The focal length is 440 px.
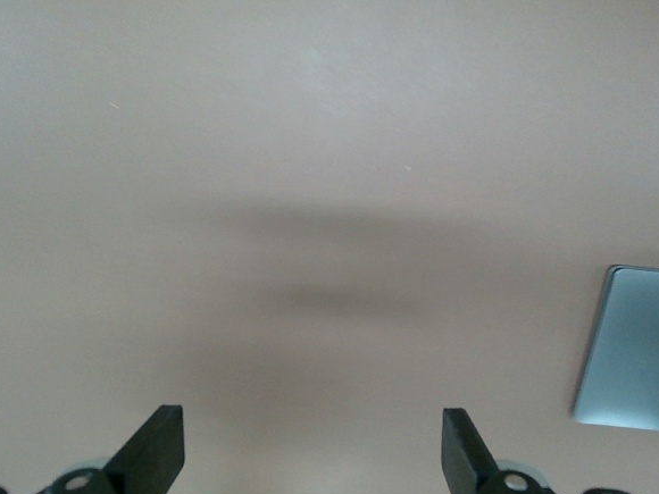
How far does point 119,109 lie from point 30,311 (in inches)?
10.92

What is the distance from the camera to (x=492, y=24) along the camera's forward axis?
443 mm

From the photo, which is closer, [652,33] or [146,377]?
[652,33]

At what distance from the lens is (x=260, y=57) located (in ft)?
1.515

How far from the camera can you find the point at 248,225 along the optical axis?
508 millimetres

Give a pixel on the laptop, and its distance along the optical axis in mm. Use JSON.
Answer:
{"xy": [645, 353], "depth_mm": 519}

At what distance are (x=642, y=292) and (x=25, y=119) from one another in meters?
0.727

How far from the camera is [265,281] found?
1.718 feet

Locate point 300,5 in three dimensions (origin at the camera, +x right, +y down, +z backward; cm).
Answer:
(-2.9, -24.6, -44.7)

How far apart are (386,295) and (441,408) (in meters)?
0.169

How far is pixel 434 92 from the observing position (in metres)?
0.462

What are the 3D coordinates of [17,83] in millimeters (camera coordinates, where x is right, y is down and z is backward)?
(-335, -176, -481)

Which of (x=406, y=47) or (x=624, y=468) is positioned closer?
(x=406, y=47)

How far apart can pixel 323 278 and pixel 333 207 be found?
0.282ft

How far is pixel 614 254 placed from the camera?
49.6cm

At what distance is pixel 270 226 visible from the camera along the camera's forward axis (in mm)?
507

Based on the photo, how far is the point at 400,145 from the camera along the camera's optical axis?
1.565 ft

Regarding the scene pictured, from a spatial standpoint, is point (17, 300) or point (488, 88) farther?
point (17, 300)
